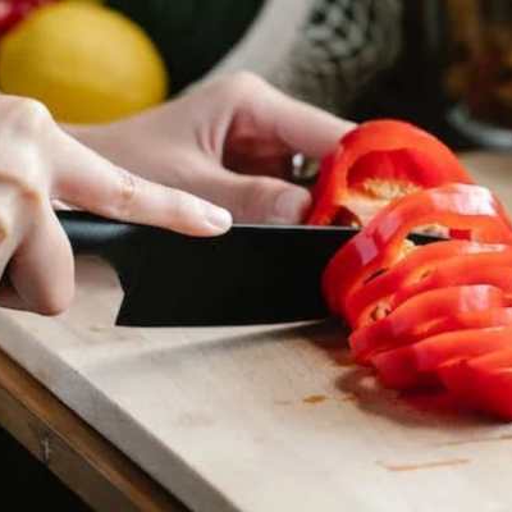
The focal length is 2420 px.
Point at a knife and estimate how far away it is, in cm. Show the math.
Position in the image: (214, 270)
Edge pixels: (73, 250), (437, 240)
Span in pixels = sqrt((437 - 73)^2 + (250 - 240)^2) = 364 px
Real span ≈ 17.0 cm
Distance from the camera = focal length * real span / span in pixels = 2420 * 17.0 / 364 = 113.0 cm
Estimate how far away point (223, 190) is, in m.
1.219
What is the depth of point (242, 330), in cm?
115.0
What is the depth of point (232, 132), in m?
1.276
